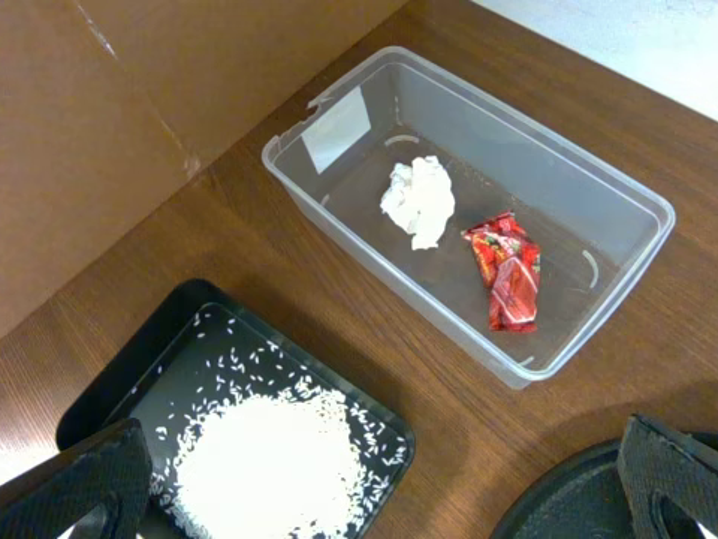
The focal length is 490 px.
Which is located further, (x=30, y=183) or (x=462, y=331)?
(x=30, y=183)

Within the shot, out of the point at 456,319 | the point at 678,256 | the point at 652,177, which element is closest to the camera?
the point at 456,319

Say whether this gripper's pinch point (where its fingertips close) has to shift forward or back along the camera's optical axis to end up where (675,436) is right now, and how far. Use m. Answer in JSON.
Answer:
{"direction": "back", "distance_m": 0.018}

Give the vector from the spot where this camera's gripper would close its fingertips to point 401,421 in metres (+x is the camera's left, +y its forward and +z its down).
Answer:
(-0.030, 0.297, 0.089)

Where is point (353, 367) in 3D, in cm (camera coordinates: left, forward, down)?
(0.4, 44.6, 9.0)

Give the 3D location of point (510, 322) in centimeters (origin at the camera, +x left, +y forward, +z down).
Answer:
(-13.2, 41.2, 4.6)

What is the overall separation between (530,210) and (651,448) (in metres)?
0.43

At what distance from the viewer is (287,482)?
0.41 m

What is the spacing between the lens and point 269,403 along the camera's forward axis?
439 mm

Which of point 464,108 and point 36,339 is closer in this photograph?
point 464,108

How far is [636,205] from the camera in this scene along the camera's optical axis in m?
0.38

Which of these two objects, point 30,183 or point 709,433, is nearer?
point 709,433

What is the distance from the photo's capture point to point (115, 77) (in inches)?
17.42

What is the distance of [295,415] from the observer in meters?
0.43

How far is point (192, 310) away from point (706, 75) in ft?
1.88

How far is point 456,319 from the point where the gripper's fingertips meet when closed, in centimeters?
26.9

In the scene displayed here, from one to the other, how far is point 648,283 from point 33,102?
553 millimetres

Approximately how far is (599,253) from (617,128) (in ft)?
0.54

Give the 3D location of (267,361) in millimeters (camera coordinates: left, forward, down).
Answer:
(84, 457, 85)

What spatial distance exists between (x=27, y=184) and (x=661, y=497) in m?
0.52

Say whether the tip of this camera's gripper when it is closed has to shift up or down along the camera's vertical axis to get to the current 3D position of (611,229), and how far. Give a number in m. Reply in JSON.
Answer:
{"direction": "up", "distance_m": 0.070}

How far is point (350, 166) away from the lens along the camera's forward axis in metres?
0.54

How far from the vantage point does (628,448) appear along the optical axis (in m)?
0.09

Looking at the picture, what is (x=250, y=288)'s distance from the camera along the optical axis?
0.50 metres

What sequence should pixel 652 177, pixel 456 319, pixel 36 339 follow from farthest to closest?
pixel 36 339 → pixel 652 177 → pixel 456 319

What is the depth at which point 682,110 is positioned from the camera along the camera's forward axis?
1.674ft

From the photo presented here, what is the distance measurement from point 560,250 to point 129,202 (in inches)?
17.69
